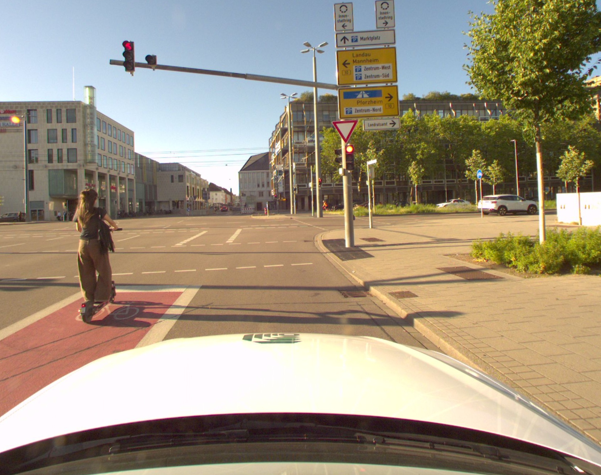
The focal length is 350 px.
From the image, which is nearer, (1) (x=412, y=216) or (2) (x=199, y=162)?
(1) (x=412, y=216)

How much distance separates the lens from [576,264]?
22.2 ft

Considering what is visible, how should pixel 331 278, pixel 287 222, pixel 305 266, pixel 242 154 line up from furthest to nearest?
pixel 242 154, pixel 287 222, pixel 305 266, pixel 331 278

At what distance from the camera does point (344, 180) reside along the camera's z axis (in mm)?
68028

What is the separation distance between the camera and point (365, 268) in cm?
798

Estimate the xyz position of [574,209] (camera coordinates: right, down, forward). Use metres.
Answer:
(12.13, -1.30, 16.84)

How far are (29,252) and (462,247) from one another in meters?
13.5

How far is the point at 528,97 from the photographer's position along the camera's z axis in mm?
7459

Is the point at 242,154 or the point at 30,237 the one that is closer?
the point at 30,237

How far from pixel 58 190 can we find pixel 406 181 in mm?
64634

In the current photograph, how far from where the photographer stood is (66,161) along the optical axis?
56.7m

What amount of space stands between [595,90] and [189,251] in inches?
419

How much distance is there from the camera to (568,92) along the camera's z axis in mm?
7215

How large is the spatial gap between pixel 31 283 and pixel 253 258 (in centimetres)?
499

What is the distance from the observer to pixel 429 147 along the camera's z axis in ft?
181

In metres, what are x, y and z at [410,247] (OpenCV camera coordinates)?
(3.16, 0.26, 10.63)

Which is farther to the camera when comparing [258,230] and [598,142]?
[598,142]

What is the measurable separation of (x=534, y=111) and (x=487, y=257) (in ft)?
10.6

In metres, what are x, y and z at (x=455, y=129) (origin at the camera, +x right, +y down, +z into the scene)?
(24.82, -17.29, 57.55)

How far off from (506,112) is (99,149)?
73.1 meters

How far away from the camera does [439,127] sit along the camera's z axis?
56.0m

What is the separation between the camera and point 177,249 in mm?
11370

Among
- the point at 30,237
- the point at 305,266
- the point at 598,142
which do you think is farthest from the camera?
the point at 598,142
